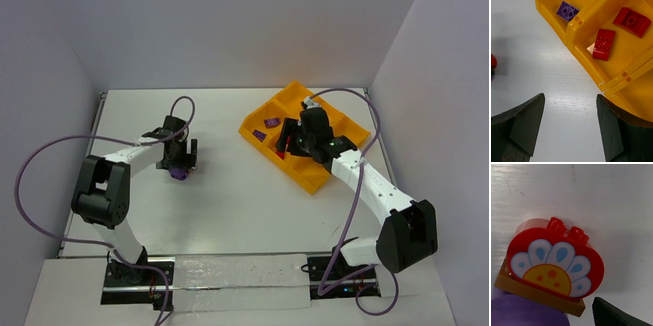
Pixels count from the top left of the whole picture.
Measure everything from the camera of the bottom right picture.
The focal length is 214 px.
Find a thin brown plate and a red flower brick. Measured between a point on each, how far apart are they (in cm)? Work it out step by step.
Thin brown plate: pixel (540, 294), depth ≈ 14.1 cm
Red flower brick: pixel (555, 259), depth ≈ 13.1 cm
Offset across the image ≈ 2.4 cm
Depth offset = 14.1 − 13.1 = 1.0 cm
Straight-line distance = √(offset across the image² + depth offset²) = √(2.4² + 1.0²) = 2.6 cm
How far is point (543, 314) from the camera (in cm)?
14.8
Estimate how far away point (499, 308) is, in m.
0.15
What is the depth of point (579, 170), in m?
0.14
